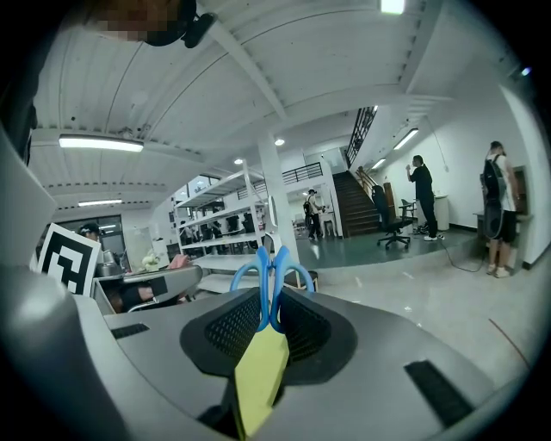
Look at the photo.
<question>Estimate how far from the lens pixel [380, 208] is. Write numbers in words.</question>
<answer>One hundred eighty centimetres</answer>
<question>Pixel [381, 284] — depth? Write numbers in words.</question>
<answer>One hundred thirty-three centimetres</answer>
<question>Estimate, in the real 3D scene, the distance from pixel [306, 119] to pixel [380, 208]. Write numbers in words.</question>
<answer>One hundred eighty-six centimetres</answer>
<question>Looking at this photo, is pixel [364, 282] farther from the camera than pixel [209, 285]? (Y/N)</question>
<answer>N</answer>
